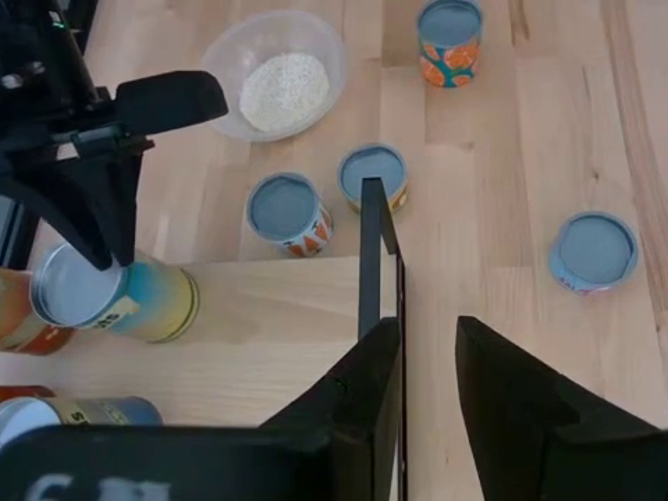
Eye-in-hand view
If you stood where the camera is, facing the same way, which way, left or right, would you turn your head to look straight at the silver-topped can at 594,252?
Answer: Right
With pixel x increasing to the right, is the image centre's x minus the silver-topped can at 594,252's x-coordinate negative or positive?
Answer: Negative
